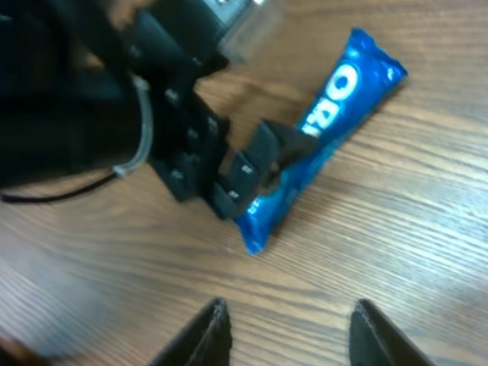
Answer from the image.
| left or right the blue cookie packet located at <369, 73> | right |
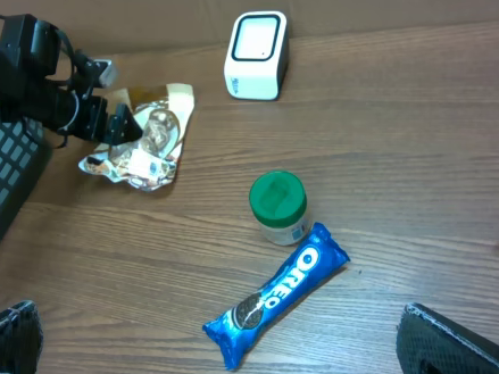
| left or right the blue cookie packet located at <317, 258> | right |
